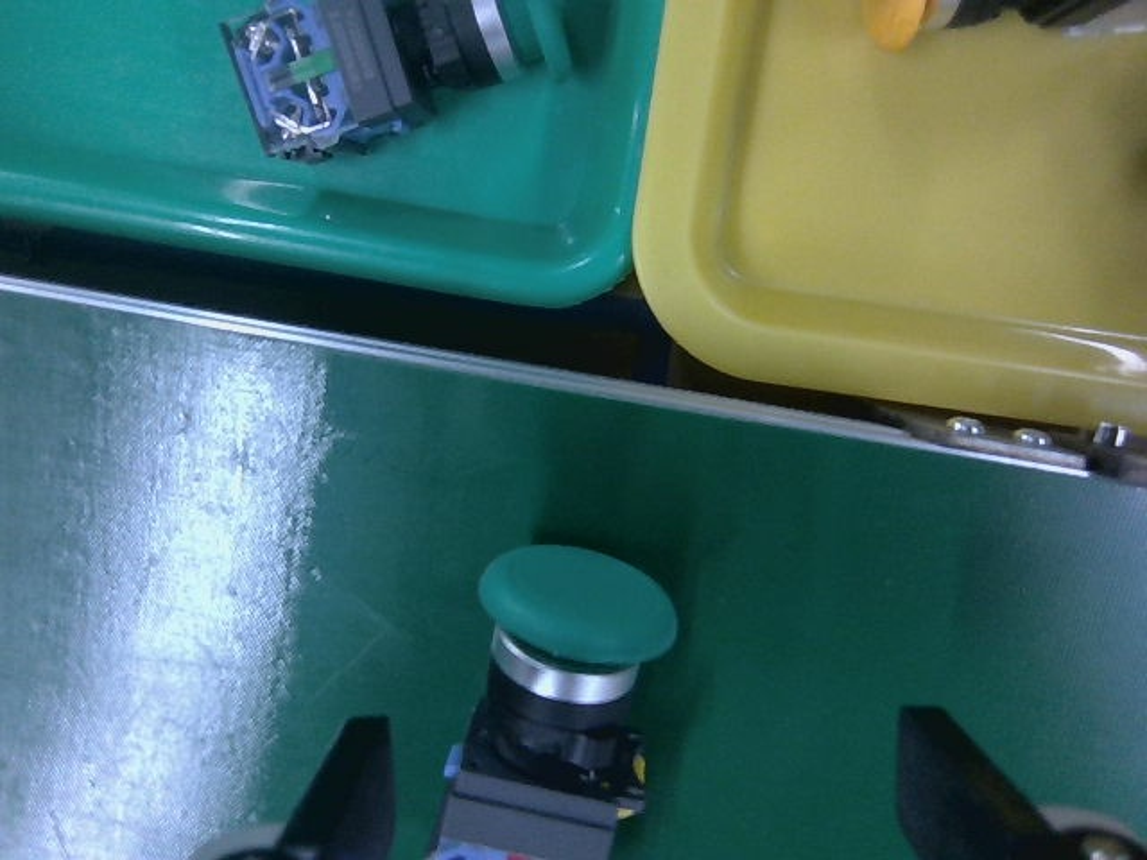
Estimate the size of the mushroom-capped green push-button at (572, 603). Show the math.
Physical size ~ 4.1 cm
Edge pixels: (479, 580), (677, 630)
Size in pixels = sqrt((677 - 479)**2 + (630 - 580)**2) = 204 px
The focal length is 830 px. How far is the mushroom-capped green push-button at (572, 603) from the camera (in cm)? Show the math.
Distance = focal length * physical size / size in pixels = 830 * 4.1 / 204 = 16.7 cm
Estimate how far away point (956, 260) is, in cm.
22.9
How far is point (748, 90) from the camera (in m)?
0.22
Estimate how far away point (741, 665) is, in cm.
18.1
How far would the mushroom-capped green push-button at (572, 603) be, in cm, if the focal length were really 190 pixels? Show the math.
Distance = focal length * physical size / size in pixels = 190 * 4.1 / 204 = 3.8 cm
